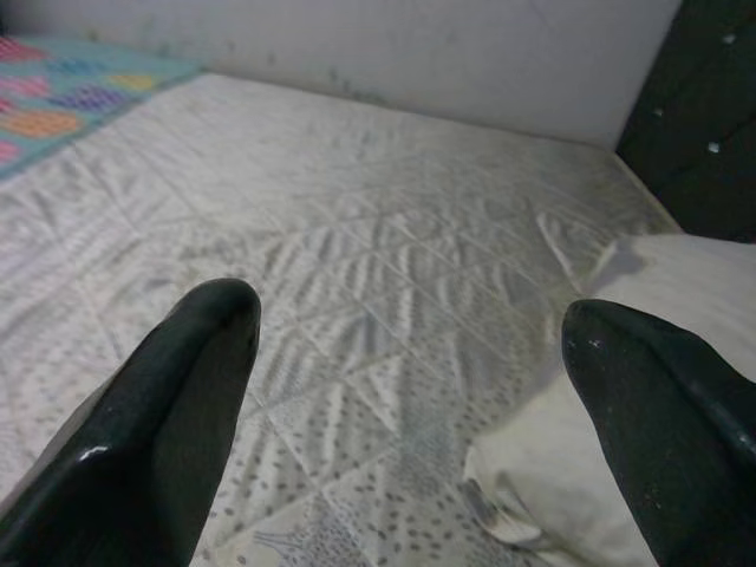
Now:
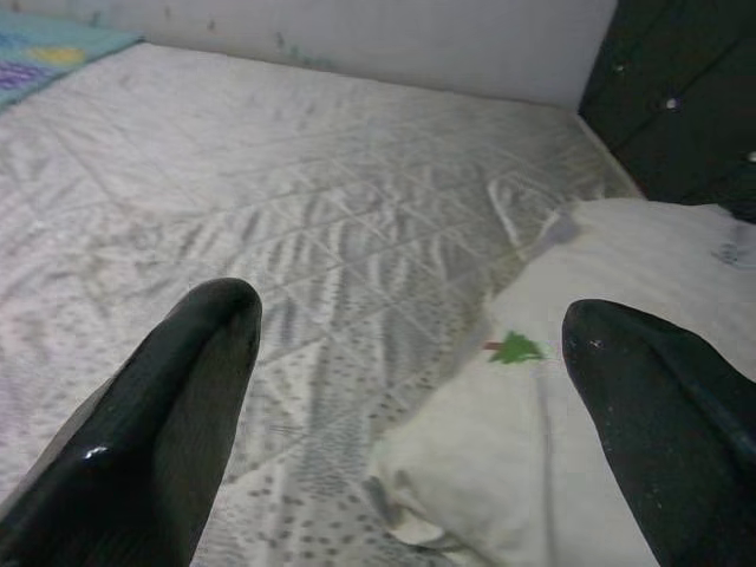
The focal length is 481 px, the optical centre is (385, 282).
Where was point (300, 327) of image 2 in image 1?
[382, 341]
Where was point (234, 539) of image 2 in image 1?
[346, 529]
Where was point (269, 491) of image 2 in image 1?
[373, 488]
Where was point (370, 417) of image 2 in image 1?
[456, 426]
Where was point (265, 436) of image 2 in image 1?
[362, 438]
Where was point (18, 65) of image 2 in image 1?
[100, 90]
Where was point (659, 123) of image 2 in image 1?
[701, 166]
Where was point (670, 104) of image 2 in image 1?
[713, 148]
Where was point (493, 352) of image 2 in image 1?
hidden
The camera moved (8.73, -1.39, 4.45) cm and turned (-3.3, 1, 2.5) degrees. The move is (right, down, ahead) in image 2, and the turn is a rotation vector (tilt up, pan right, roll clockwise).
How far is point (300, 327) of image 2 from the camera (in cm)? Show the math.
Same point in image 1: (382, 341)
Lens distortion: small
With the camera's turn undone = (382, 341) rotated by (3.3, -1, -2.5) degrees = (376, 313)
Parallax in x = 376 - 300 = 76 px
Pixels from centre = 376 - 385 = -9 px
Depth = (focal length * move right - pixels from centre * move ahead) / parallax = (481 * 8.73 - (-9) * 4.45) / 76 = (4199.13 - (-40.05)) / 76 = 4239.18 / 76 = 55.8 cm
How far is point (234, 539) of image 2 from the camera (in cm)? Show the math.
Same point in image 1: (346, 529)
Lens distortion: small
With the camera's turn undone = (346, 529) rotated by (3.3, -1, -2.5) degrees = (349, 497)
Parallax in x = 349 - 234 = 115 px
Pixels from centre = 349 - 385 = -36 px
Depth = (focal length * move right - pixels from centre * move ahead) / parallax = (481 * 8.73 - (-36) * 4.45) / 115 = (4199.13 - (-160.2)) / 115 = 4359.33 / 115 = 37.9 cm
